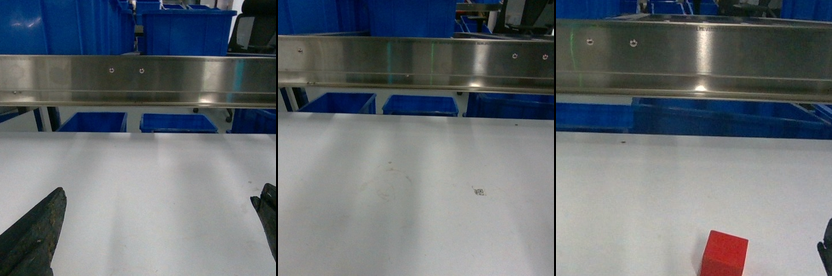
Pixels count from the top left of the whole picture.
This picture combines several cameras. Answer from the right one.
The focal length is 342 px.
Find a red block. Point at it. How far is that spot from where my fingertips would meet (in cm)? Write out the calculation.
Where the fingertips would meet: at (680, 225), depth ~ 10.1 cm
Red block: at (722, 260), depth ~ 29.1 cm
Ahead = object depth - fingertip depth = 29.1 - 10.1 = 19.0 cm
Right of the fingertips ~ 5.3 cm
Down from the fingertips ~ 7.3 cm
Straight-line distance = sqrt(ahead**2 + right**2 + down**2) = sqrt(19.0**2 + 5.3**2 + 7.3**2) = 21.0 cm
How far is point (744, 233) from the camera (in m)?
0.367
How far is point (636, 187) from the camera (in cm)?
43.4
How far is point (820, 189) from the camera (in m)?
0.443
